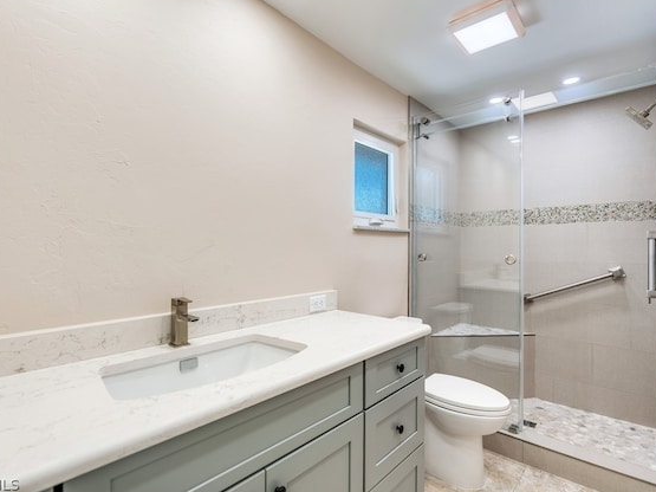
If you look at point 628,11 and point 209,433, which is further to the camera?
point 628,11

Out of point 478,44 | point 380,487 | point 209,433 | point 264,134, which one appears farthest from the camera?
point 478,44

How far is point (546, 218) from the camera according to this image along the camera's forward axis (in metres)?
2.81

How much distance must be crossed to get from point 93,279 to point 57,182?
301 mm

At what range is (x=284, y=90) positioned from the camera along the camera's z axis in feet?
5.40

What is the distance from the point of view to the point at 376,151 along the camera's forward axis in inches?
94.5

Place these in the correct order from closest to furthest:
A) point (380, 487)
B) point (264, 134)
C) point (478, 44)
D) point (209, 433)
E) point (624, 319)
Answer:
1. point (209, 433)
2. point (380, 487)
3. point (264, 134)
4. point (478, 44)
5. point (624, 319)

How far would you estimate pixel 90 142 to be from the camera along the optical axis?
3.37 feet

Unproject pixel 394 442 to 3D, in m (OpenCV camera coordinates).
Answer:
(0.25, 0.74, 1.32)

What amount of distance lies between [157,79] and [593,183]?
294 centimetres

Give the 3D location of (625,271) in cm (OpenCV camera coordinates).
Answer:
(208, 18, 252)

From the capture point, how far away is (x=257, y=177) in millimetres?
1521

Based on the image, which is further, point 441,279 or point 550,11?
point 441,279

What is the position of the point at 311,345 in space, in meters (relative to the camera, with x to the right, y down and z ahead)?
(-0.06, 0.34, 1.19)

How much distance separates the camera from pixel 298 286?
172 centimetres

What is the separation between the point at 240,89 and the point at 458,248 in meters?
2.02

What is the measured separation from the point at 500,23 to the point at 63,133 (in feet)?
6.29

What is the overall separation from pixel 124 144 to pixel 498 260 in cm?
241

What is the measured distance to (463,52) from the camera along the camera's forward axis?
2014 millimetres

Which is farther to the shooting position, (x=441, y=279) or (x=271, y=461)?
(x=441, y=279)

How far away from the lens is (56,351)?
949mm

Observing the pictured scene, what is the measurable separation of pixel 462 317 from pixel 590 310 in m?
0.89

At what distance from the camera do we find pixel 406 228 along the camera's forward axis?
8.16 feet
